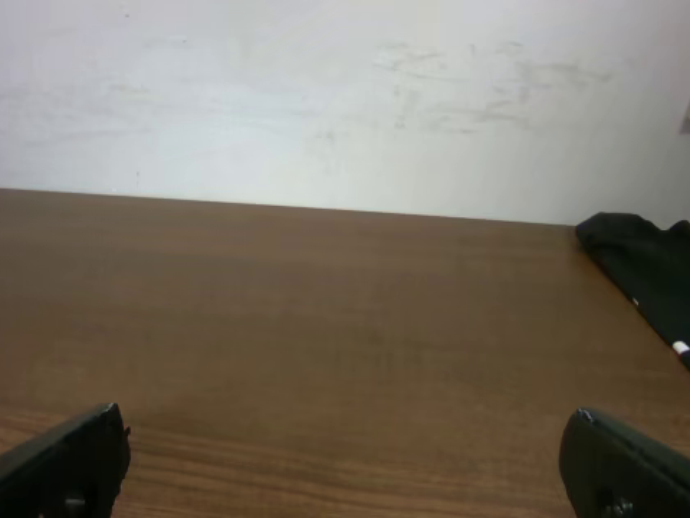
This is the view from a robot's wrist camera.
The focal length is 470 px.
<question>distance camera the white wall at pixel [318, 100]
If it isn't there, say 'unknown'.</question>
<answer>approximately 57.0 cm</answer>
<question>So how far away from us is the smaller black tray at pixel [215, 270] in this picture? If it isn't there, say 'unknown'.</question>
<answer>unknown</answer>
<question>What is the distance between the camera and the spot at [394, 468]?</question>
<answer>approximately 28.9 cm</answer>
<question>Estimate the camera's range to the spot at [177, 55].</question>
<answer>approximately 56.2 cm</answer>
